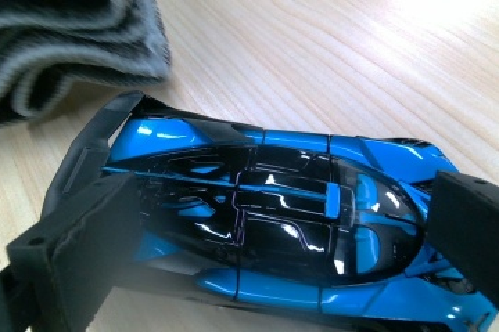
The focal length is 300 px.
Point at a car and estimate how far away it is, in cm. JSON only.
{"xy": [283, 212], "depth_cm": 9.0}
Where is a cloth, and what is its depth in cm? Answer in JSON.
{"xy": [40, 44], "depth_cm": 12.1}
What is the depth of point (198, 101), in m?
0.16
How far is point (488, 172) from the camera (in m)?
0.13
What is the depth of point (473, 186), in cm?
7.3
